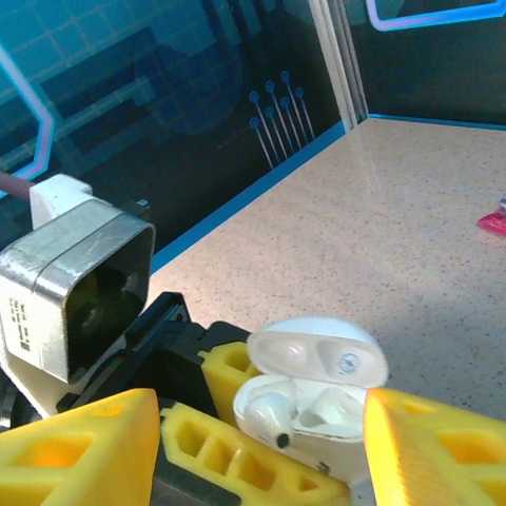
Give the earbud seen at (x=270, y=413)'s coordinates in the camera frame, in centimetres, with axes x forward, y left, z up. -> (12.6, -0.5, -4.8)
